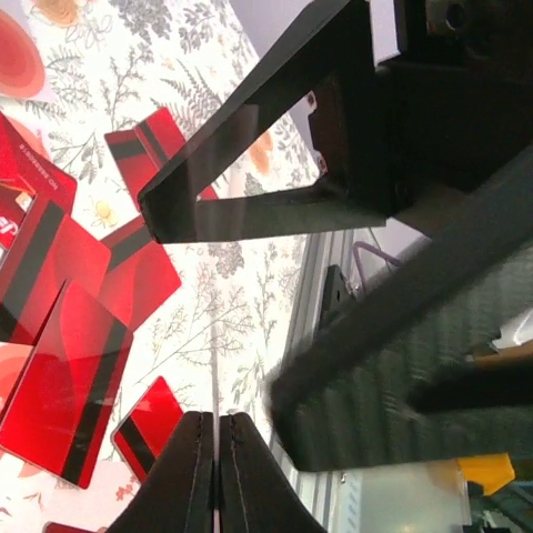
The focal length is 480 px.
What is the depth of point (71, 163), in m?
0.267
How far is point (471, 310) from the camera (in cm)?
5.2
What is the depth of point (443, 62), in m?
0.127
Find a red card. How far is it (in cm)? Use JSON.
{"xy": [51, 426], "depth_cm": 20.9}
